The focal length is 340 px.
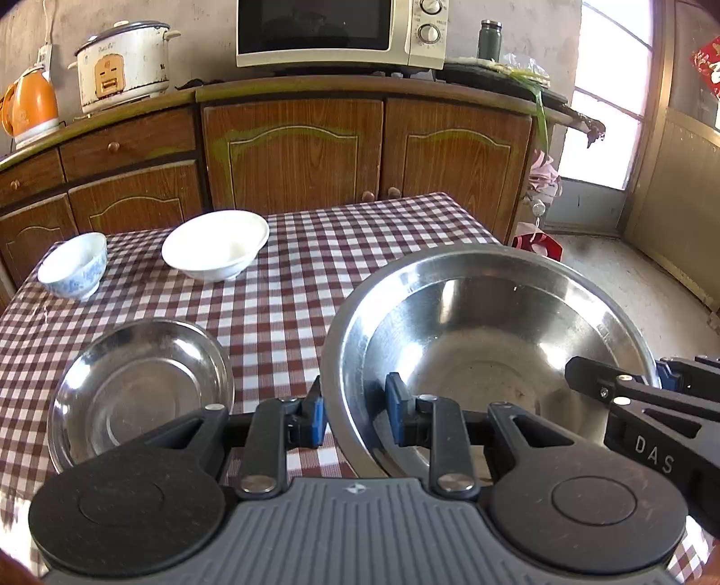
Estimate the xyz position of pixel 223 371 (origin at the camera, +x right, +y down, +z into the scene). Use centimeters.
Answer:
(-12.3, 5.9, 28.3)

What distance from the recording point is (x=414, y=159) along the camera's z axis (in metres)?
0.680

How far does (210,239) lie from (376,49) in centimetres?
53.5

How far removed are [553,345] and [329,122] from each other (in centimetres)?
61.1

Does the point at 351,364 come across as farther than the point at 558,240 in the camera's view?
No

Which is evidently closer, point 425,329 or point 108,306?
point 425,329

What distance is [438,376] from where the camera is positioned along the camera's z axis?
17.3 centimetres

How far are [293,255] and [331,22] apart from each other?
0.528m

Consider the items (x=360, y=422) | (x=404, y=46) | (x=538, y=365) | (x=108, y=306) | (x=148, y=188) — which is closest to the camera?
(x=360, y=422)

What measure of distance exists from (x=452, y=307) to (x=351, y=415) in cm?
9.5

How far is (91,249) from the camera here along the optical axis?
40.8 centimetres

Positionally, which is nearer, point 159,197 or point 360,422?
point 360,422

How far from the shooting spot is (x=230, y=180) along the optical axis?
643 mm

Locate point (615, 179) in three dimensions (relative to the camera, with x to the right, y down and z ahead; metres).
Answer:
(1.615, -0.803, 1.536)

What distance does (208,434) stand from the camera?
0.250 feet

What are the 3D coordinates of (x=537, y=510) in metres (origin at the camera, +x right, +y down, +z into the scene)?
(0.033, 0.037, 0.047)

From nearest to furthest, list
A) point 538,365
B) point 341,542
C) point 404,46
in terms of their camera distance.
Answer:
point 341,542 → point 538,365 → point 404,46

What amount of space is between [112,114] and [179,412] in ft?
2.153

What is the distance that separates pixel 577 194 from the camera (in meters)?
1.539

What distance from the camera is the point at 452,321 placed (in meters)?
0.185

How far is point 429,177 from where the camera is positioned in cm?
71.3

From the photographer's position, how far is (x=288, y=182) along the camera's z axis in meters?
0.671

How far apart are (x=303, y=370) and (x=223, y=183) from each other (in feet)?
1.680
